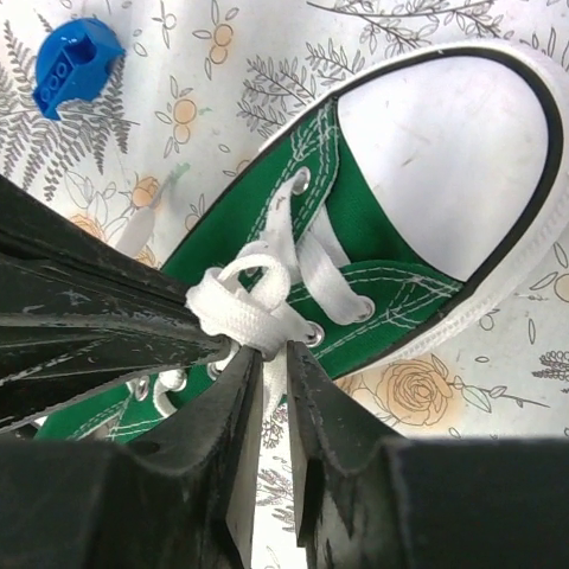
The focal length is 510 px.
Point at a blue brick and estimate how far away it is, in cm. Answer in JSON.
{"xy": [76, 65], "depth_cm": 23.7}
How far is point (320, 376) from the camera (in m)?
0.11
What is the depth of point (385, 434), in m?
0.08
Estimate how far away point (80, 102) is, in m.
0.27
